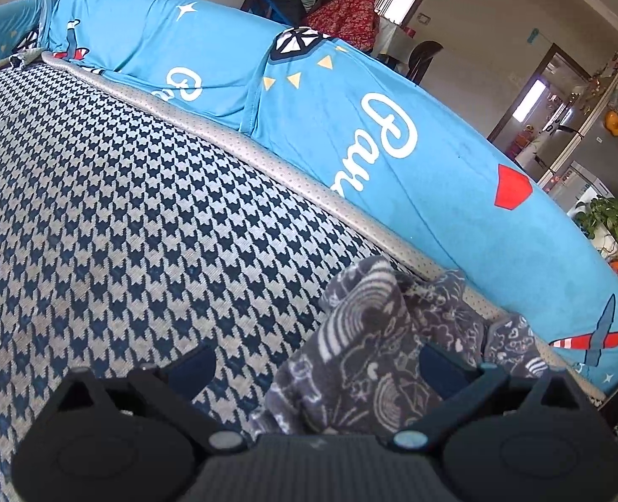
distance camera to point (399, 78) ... 34.7 centimetres
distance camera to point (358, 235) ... 36.6 centimetres
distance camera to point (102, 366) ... 17.1 centimetres
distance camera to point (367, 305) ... 20.1 centimetres
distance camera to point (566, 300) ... 34.2 centimetres
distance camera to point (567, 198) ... 135.1 centimetres
